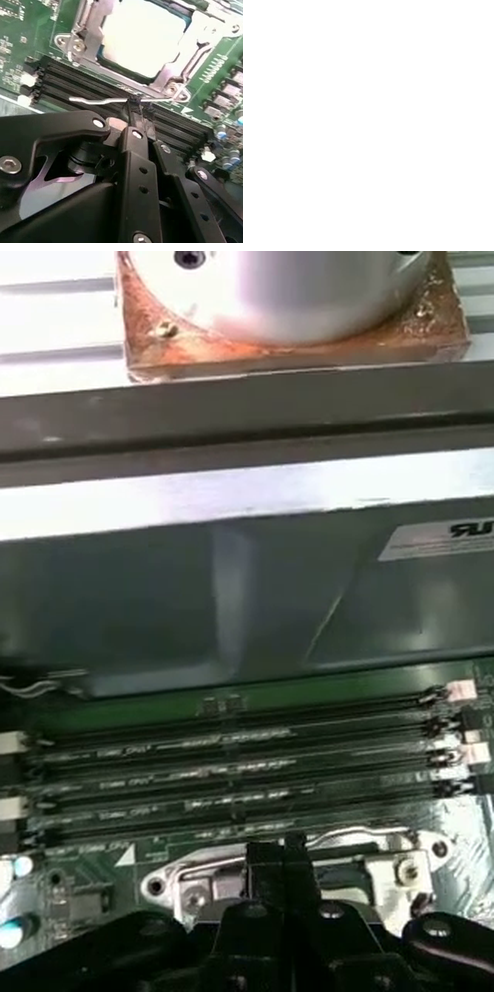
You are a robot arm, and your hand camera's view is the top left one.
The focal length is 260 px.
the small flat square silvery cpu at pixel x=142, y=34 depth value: 159 millimetres
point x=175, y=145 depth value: 221 millimetres
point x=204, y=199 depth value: 93 millimetres
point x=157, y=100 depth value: 196 millimetres
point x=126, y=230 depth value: 62 millimetres
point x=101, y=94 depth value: 200 millimetres
